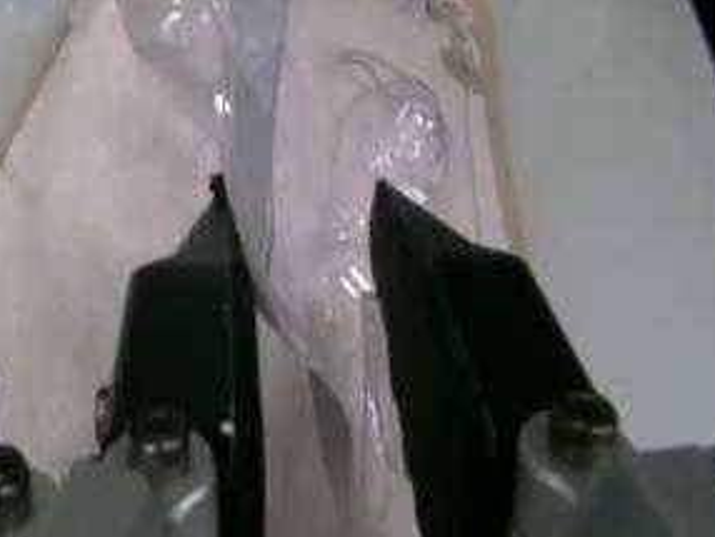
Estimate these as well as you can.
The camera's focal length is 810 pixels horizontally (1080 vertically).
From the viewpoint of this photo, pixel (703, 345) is 0.192 metres away.
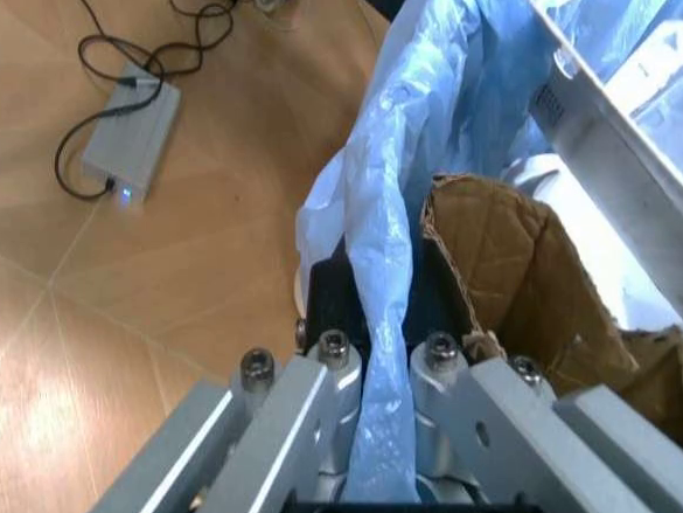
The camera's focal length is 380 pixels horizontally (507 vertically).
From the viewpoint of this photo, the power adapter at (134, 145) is 0.879 metres away.
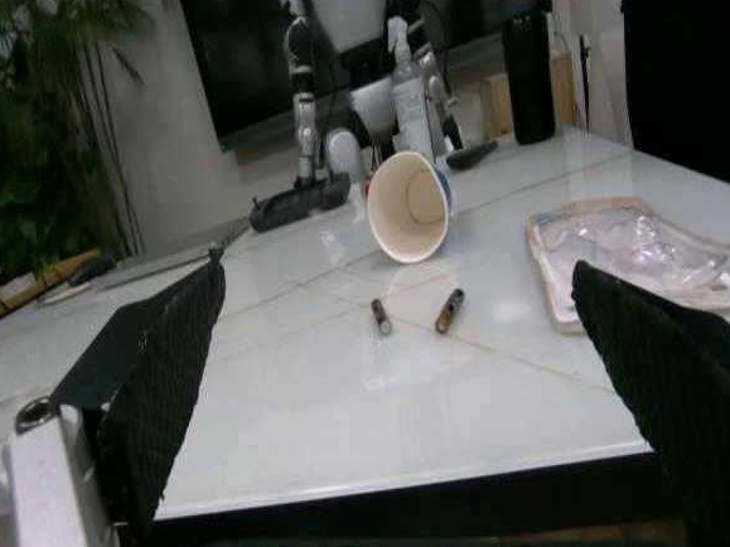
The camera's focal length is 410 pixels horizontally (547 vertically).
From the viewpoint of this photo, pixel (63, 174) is 2.531 metres away.
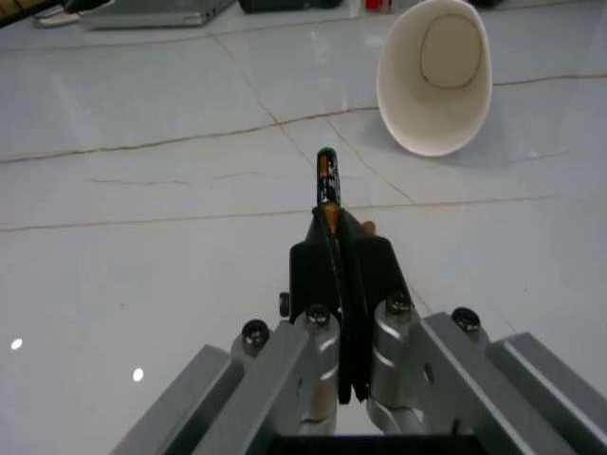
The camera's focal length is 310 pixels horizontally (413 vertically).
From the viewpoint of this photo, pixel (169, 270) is 0.220 metres away.
